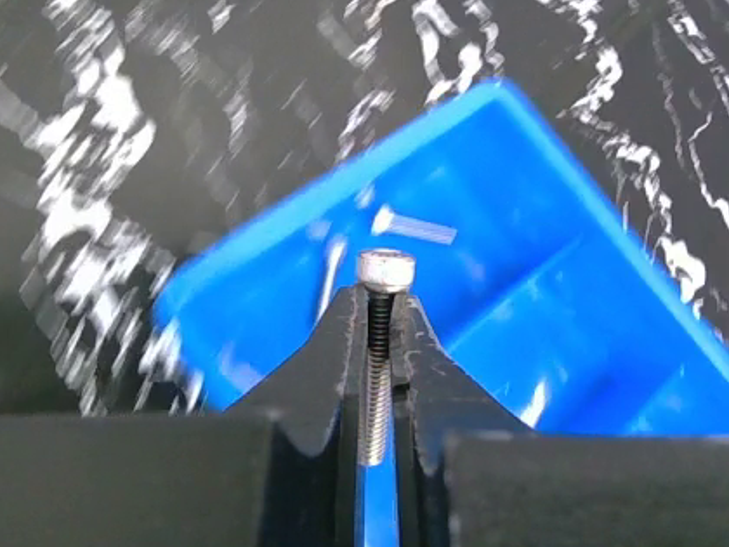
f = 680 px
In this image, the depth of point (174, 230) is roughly 35.6 cm.
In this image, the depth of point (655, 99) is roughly 46.0 cm.
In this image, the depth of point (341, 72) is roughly 40.6 cm.
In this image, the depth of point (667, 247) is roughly 42.8 cm.
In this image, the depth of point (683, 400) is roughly 34.5 cm.
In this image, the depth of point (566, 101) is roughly 44.1 cm.
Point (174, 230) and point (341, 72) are 14.0 cm apart.
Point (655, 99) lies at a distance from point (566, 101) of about 7.2 cm.
